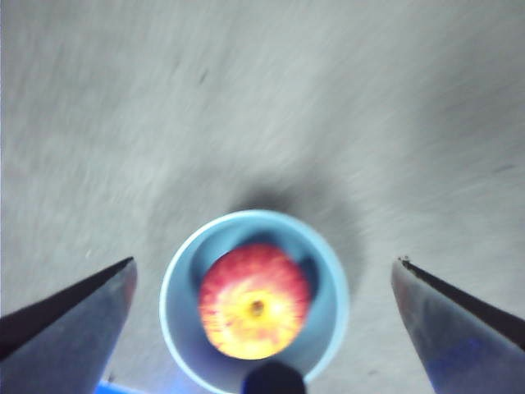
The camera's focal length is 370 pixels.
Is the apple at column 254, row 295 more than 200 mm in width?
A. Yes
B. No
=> B. No
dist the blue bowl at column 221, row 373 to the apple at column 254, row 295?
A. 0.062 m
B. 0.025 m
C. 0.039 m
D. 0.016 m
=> A. 0.062 m
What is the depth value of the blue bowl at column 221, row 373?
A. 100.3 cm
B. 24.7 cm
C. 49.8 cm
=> B. 24.7 cm
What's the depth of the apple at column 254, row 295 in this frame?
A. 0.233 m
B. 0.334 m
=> A. 0.233 m
